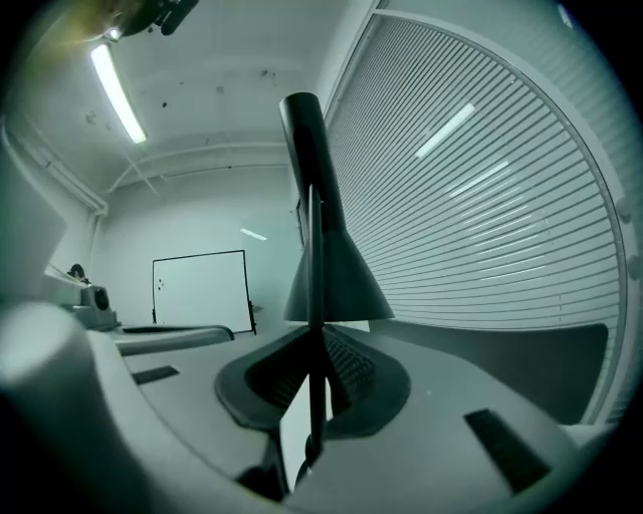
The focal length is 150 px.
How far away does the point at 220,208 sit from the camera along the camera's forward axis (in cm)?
184.9

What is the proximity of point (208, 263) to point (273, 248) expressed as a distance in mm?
789

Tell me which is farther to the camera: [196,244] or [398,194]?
[196,244]

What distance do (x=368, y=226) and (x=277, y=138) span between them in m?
2.293

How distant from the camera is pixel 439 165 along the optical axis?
0.338 m

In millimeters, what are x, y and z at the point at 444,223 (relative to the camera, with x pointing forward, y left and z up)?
(364, -353, 91)

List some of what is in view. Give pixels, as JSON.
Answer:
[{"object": "ceiling tube", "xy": [118, 92]}, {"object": "black lamp", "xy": [338, 271]}]

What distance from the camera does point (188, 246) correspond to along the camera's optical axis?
1.639 meters

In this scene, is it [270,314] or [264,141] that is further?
[264,141]

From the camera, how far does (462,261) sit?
323 millimetres

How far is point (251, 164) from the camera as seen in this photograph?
2.080m

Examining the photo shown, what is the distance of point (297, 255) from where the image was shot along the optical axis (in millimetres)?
1932

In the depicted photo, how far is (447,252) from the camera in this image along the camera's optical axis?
0.367 metres

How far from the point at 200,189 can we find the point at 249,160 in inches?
34.79

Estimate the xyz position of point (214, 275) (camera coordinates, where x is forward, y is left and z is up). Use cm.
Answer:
(137.1, 111.1, -21.6)

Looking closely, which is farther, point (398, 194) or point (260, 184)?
point (260, 184)

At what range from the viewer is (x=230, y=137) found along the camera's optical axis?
67.41 inches

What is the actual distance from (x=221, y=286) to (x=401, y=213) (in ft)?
5.397
